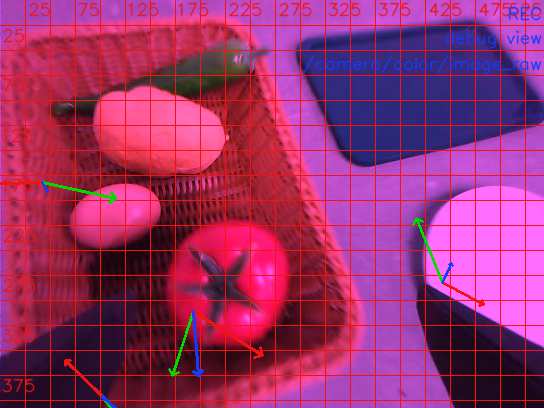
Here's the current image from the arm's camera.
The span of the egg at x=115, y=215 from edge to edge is 1.6 inches.
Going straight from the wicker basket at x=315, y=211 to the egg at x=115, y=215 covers 5.4 inches.
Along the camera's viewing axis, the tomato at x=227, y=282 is 8.8 inches out.
